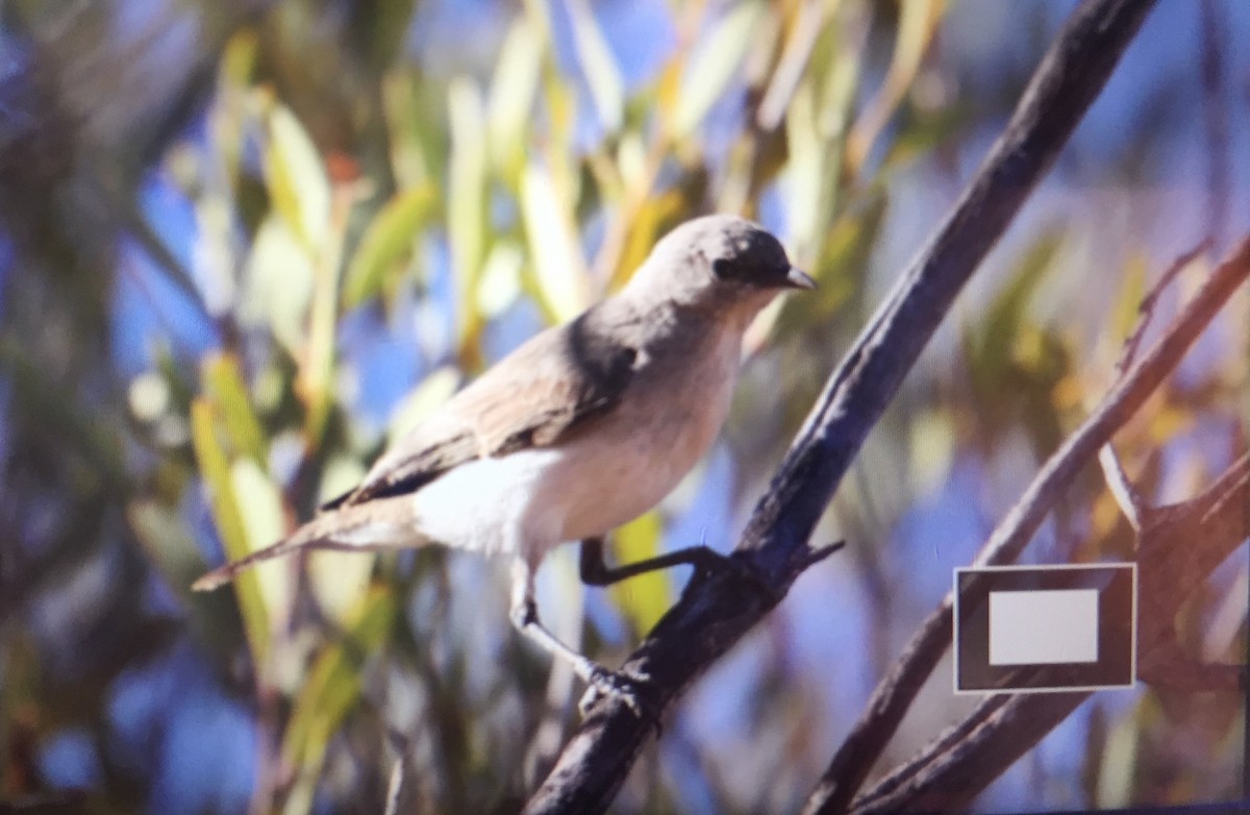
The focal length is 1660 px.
The bird sits 0.29 metres from the camera.
The depth at pixel column 500, row 360 is 0.30 metres.
The distance from the camera to pixel column 1068, row 406 is 0.32 metres.
From the look of it, pixel column 1094, row 90 is 0.32 metres from the camera.
